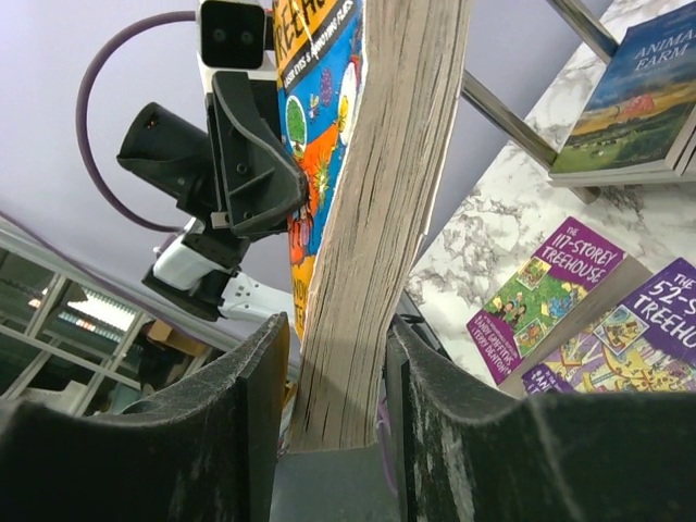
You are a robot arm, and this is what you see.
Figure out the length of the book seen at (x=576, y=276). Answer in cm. About 19.4 cm
